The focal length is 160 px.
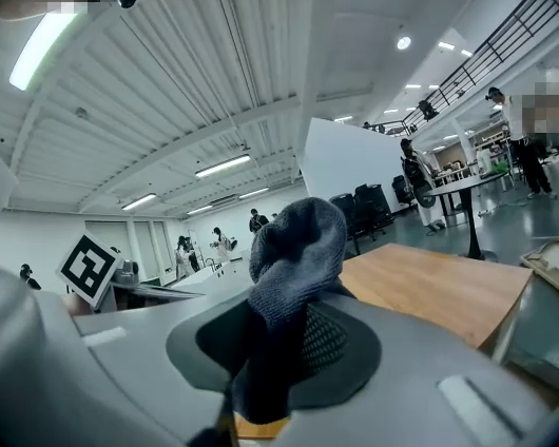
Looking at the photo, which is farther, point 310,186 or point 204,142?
point 310,186

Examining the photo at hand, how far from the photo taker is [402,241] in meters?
2.23

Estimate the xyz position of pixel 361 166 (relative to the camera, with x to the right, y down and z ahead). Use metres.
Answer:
(2.298, -1.579, 3.998)

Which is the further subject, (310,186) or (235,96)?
(310,186)

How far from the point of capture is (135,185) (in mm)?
2924

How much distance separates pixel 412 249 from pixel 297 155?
343.6cm

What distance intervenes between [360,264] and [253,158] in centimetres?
352.2

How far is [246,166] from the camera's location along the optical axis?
3991mm

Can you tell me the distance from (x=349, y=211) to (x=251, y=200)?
3755 mm

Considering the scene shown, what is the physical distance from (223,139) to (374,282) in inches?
120.51

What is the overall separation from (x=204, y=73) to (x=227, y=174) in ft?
9.59

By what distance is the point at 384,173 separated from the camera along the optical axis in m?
4.09

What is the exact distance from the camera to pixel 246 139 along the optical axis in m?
2.87

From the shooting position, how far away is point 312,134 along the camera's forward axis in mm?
3878

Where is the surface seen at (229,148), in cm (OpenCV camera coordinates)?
(-104.4, -154.6, 300.1)

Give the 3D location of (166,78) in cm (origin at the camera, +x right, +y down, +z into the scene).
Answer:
(-120.9, -149.0, 106.5)

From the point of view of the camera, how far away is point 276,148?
3628 mm

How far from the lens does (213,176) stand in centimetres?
408.3

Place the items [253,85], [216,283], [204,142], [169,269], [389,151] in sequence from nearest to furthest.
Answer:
[253,85], [204,142], [216,283], [389,151], [169,269]

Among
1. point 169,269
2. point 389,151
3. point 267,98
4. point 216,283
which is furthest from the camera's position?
point 169,269

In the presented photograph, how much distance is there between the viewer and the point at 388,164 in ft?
13.57

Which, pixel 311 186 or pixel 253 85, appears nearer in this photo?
pixel 253 85

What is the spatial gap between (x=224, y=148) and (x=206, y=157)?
479 millimetres
